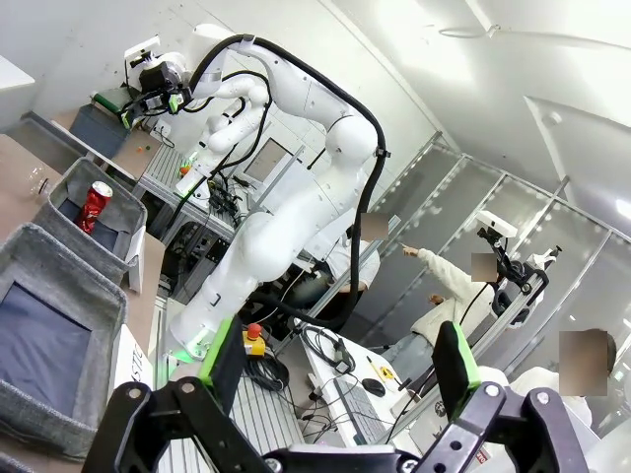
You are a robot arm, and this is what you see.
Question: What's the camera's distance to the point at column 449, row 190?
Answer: 313.4 cm

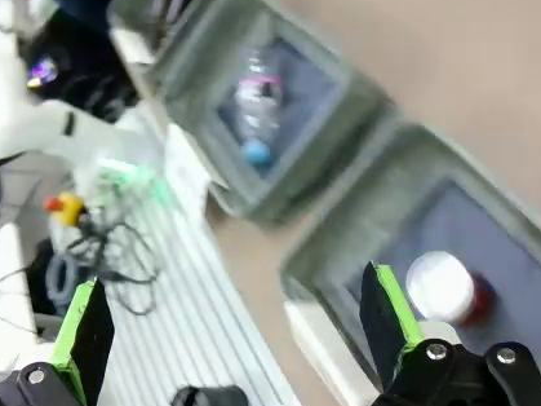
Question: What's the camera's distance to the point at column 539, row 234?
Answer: 38.8 cm

